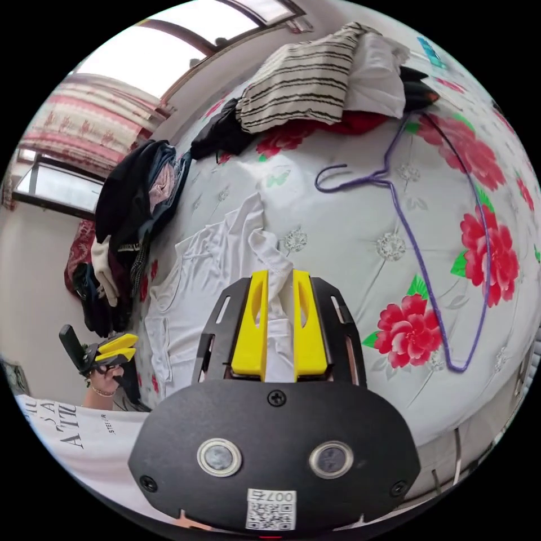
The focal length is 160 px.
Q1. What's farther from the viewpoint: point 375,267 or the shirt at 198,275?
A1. The shirt at 198,275

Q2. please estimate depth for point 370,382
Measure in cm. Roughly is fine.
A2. 12 centimetres

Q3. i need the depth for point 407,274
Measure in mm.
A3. 123 millimetres

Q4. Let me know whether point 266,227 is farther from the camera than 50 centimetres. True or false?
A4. False

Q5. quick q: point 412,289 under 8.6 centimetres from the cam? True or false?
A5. False

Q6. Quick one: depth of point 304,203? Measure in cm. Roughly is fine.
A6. 20 centimetres

